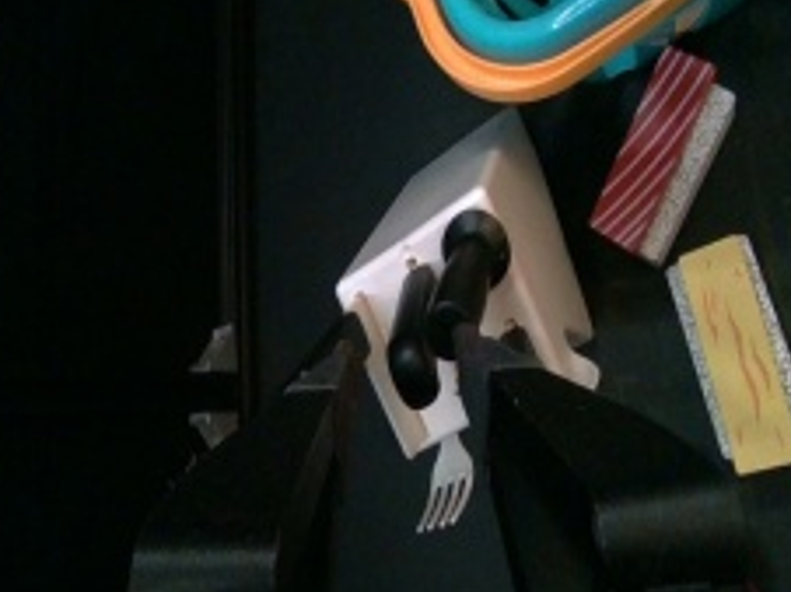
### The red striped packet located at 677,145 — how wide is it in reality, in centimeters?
It measures about 4 centimeters.

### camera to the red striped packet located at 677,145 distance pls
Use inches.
10 inches or so.

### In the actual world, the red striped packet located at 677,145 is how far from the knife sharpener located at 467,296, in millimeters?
About 160 millimeters apart.

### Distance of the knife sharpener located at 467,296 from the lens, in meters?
Roughly 0.16 meters.

